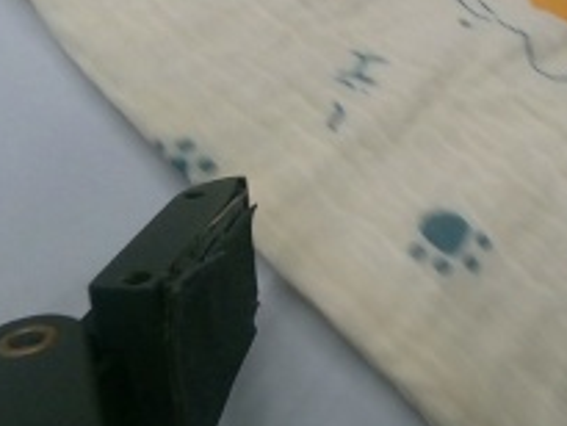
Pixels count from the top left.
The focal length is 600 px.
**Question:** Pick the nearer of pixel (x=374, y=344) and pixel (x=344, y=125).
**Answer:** Pixel (x=374, y=344)

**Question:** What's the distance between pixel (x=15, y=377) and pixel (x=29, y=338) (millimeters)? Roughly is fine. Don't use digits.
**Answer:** Eight millimetres

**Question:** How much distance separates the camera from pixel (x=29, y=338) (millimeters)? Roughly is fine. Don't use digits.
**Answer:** Seventy-seven millimetres

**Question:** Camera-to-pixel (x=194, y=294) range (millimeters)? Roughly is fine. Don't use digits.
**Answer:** Seventy-nine millimetres

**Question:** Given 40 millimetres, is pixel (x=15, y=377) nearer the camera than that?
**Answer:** Nope

